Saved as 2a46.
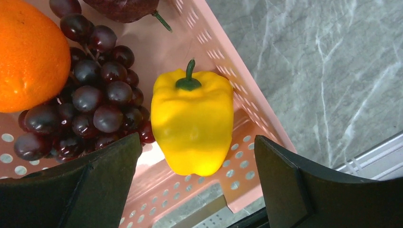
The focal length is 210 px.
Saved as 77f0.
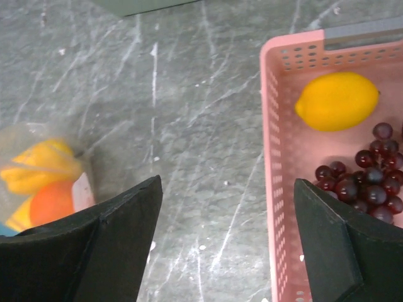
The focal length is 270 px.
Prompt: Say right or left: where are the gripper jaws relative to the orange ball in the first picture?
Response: right

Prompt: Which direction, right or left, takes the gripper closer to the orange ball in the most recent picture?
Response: left

